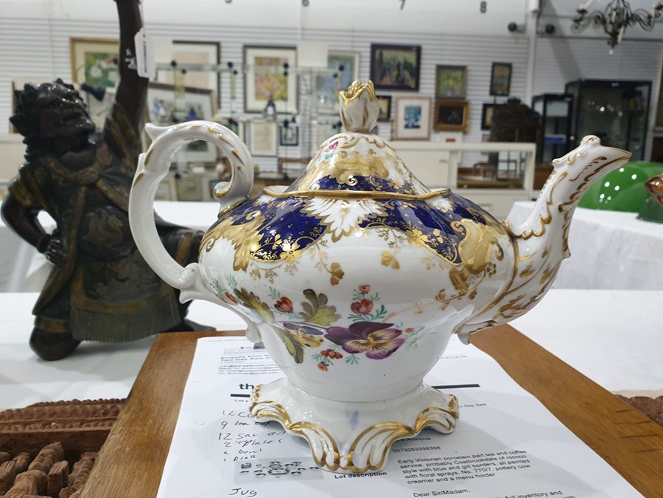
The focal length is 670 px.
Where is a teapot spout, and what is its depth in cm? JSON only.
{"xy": [547, 232], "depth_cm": 35.1}
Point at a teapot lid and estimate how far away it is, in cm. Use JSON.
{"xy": [357, 157], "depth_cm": 36.5}
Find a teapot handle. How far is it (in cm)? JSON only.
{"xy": [149, 186], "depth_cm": 38.3}
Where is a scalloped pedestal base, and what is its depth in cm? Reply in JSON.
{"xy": [353, 423], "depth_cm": 37.0}
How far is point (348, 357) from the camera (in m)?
0.345
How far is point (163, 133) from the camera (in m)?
0.370
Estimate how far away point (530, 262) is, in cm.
35.0
